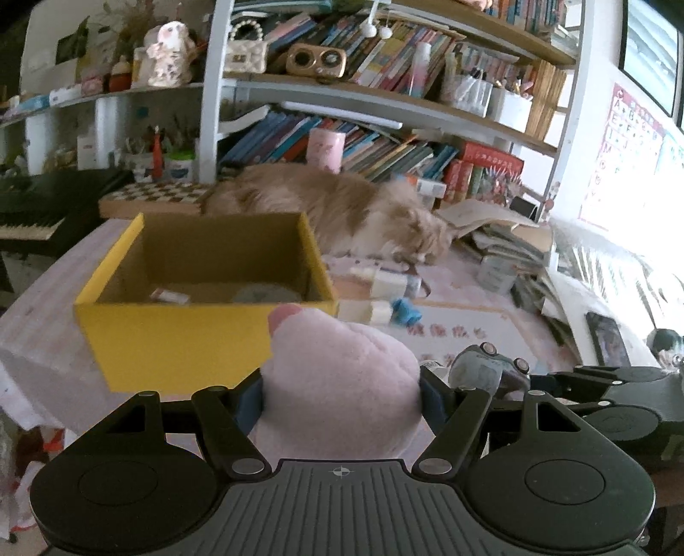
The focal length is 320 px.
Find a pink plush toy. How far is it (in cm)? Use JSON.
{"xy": [338, 384], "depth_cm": 11.1}
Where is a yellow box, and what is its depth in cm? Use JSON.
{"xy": [180, 342], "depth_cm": 24.6}
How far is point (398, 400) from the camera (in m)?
0.112
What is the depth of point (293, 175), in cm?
61.9
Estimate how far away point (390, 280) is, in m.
0.475
